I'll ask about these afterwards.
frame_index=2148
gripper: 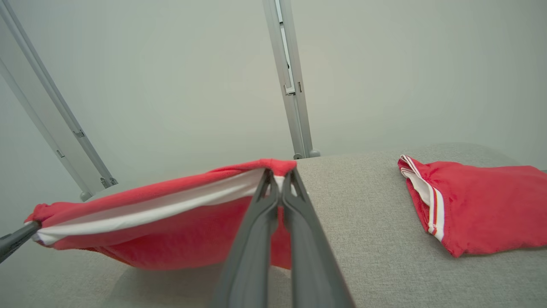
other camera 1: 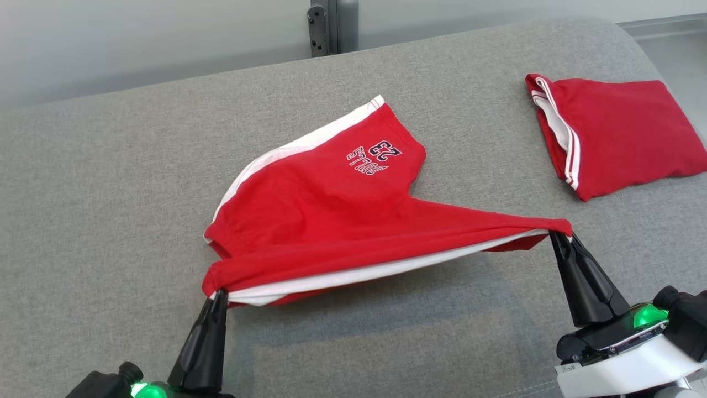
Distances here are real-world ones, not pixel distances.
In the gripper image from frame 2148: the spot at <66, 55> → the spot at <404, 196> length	1222 millimetres.
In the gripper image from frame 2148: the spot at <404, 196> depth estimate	329 millimetres.
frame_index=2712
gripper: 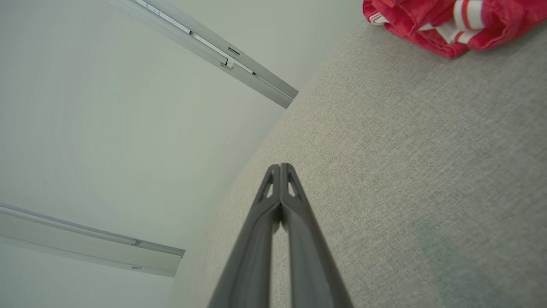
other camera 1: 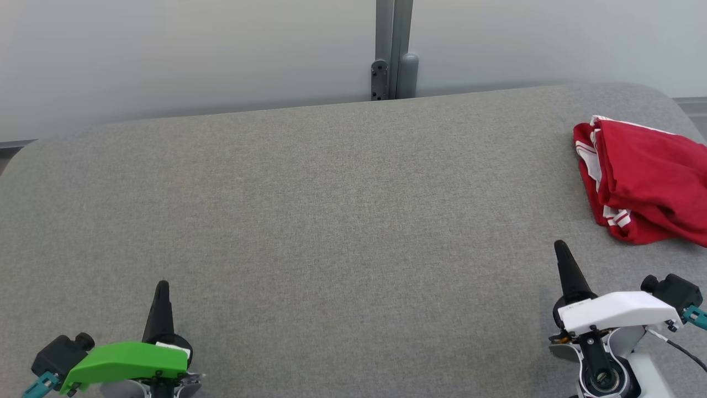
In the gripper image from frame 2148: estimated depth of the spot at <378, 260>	249 millimetres.
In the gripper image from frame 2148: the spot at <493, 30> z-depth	541 millimetres.
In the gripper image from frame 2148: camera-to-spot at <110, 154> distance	1005 millimetres.
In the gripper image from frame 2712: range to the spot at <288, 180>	92 millimetres.
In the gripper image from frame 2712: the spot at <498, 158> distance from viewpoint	116 millimetres.
